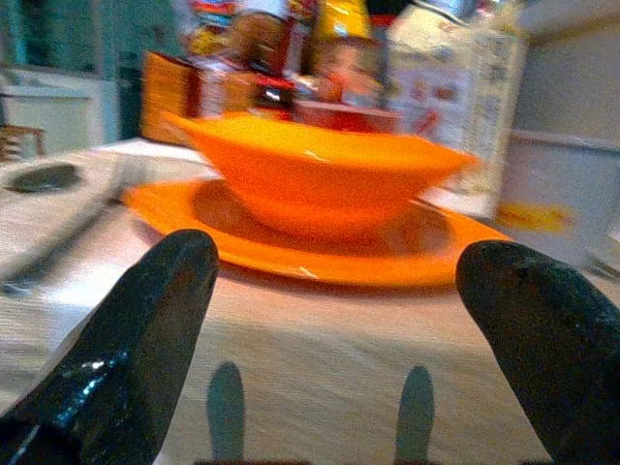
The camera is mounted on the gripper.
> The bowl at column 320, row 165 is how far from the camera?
16.9 cm.
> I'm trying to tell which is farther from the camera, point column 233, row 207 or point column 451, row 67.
Point column 451, row 67.
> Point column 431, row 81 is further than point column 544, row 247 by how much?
22.1 cm.
